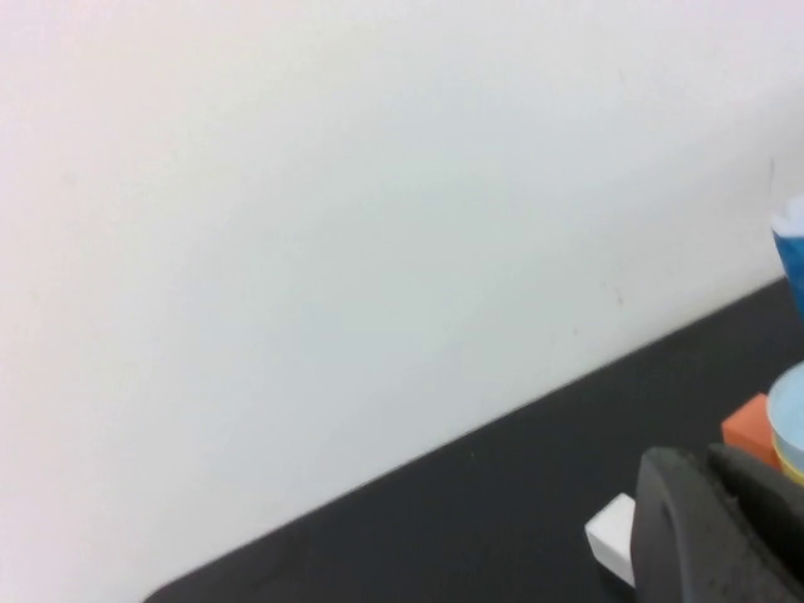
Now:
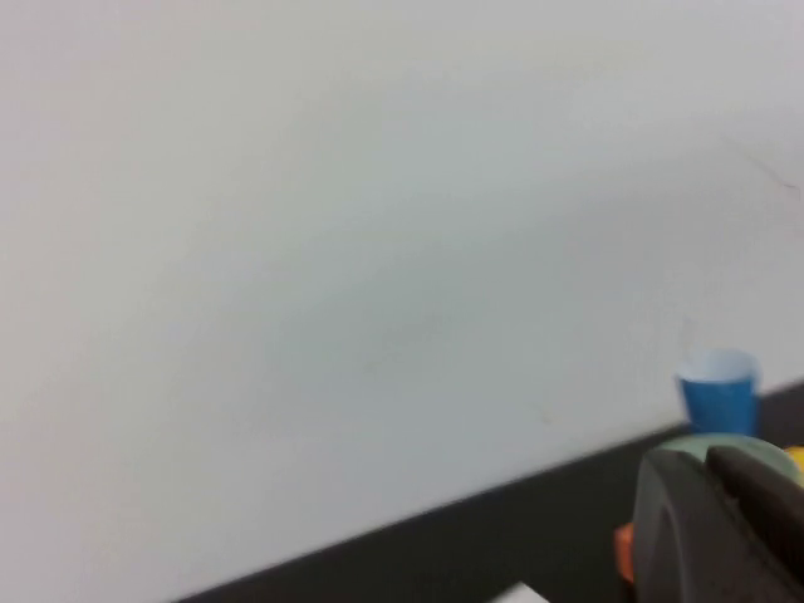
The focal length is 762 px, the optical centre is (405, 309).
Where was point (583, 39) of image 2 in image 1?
out of view
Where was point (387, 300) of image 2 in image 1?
[429, 214]
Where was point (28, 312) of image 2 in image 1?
[45, 283]
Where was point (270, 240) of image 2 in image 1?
[290, 166]
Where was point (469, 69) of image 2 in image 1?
out of view
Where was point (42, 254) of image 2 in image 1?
[46, 219]
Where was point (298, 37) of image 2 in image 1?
out of view
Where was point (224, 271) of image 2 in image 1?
[245, 209]
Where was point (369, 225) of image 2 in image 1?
[397, 132]
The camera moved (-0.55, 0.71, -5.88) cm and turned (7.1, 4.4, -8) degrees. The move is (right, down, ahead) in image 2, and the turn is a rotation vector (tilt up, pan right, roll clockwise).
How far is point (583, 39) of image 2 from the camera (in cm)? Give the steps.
In image 1: out of view, so can't triangulate
Estimated depth ~ 59.7 cm
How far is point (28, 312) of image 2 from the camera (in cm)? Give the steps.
In image 1: (45, 283)
Lens distortion: small
With the camera's turn undone = (45, 283) rotated by (-7.1, -4.4, 8) degrees = (-28, 322)
Parallax in x = -28 - 28 = -56 px
Pixels from centre = -28 - 405 = -433 px
Depth = (focal length * move right - pixels from centre * move ahead) / parallax = (762 * (-0.55) - (-433) * (-5.88)) / (-56) = (-419.1 - 2546.04) / (-56) = -2965.14 / (-56) = 52.9 cm
